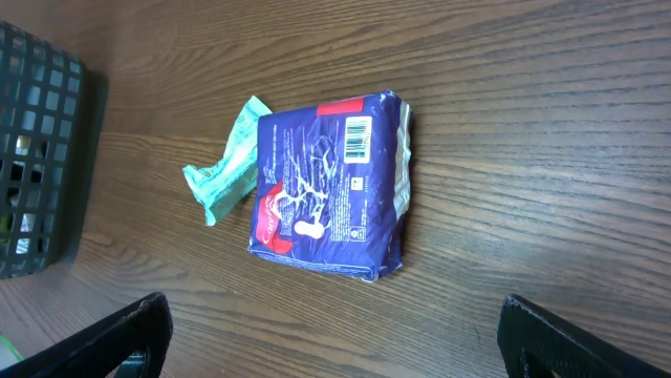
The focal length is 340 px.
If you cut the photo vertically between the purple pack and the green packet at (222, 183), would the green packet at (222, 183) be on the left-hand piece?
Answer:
Yes.
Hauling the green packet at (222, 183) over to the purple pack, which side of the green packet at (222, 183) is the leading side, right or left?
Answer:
Right.
